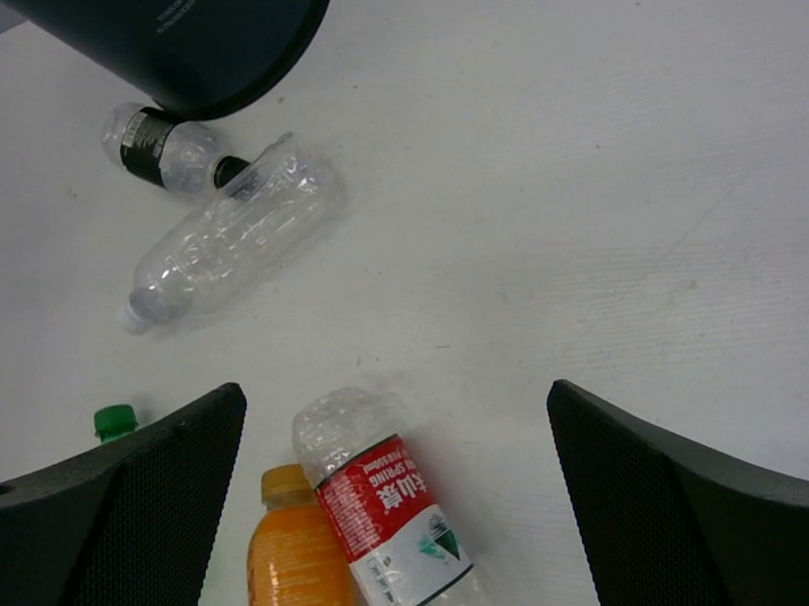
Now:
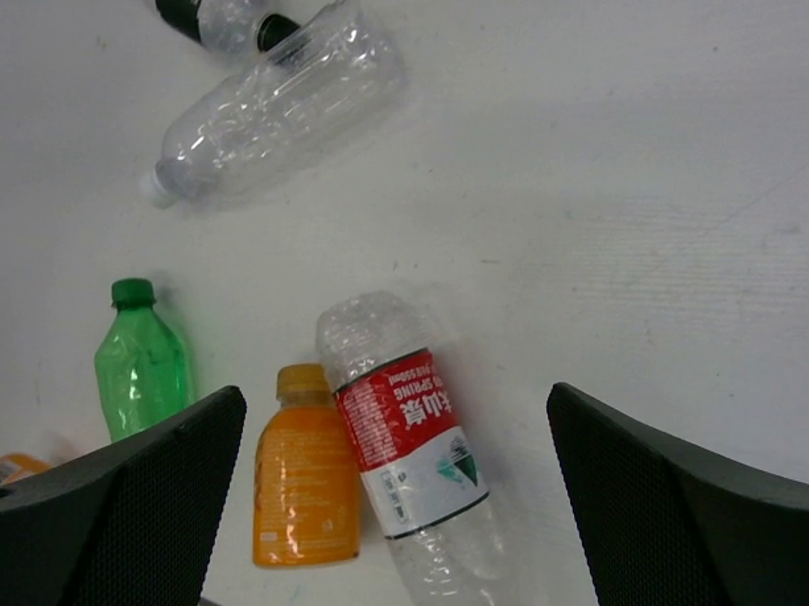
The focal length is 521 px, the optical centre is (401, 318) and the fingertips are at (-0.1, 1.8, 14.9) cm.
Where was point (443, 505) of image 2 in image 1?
[430, 584]
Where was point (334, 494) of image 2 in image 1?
[326, 590]
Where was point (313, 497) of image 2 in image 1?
[306, 596]
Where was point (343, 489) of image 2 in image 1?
[335, 583]
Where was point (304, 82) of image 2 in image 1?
[256, 209]
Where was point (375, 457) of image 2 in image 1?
[360, 546]
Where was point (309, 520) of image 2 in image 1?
out of view
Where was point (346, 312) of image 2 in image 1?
[317, 411]
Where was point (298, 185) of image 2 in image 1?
[262, 298]
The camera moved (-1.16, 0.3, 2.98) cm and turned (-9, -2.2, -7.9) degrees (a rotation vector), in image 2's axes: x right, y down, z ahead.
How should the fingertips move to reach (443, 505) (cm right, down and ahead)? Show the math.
In image 1: (430, 584)
Lens distortion: small
Corrected for the turn = (430, 584) rotated by (9, 2.2, 7.9) degrees = (418, 491)
Disparity in x = 418 - 443 = -25 px
Pixels from centre = 418 - 401 = 17 px
Depth = (focal length × move right - pixels from centre × move ahead) / disparity = (521 × (-1.16) - 17 × 2.98) / (-25) = (-604.36 - 50.66) / (-25) = -655.02 / (-25) = 26.2 cm
Right of the camera = (x - centre x) × depth / focal length = (443 - 401) × 26.2 / 521 = 2.1 cm
Down from the camera = (y - centre y) × depth / focal length = (505 - 318) × 26.2 / 521 = 9.4 cm
From the fingertips = (right, down, depth) - fingertips = (2.1, 9.4, 26.2) - (-0.1, 1.8, 14.9) = (2.2, 7.6, 11.3) cm
Between the fingers? no
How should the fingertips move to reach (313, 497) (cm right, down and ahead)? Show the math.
In image 1: (306, 596)
Lens distortion: small, but there's too little parallax to triangulate reliably
Depth ≈ 28.9 cm
Right of the camera = (x - centre x) × depth / focal length = (313 - 401) × 28.9 / 521 = -4.9 cm
Down from the camera = (y - centre y) × depth / focal length = (497 - 318) × 28.9 / 521 = 9.9 cm
From the fingertips = (right, down, depth) - fingertips = (-4.9, 9.9, 28.9) - (-0.1, 1.8, 14.9) = (-4.8, 8.1, 14.0) cm
Between the fingers? no
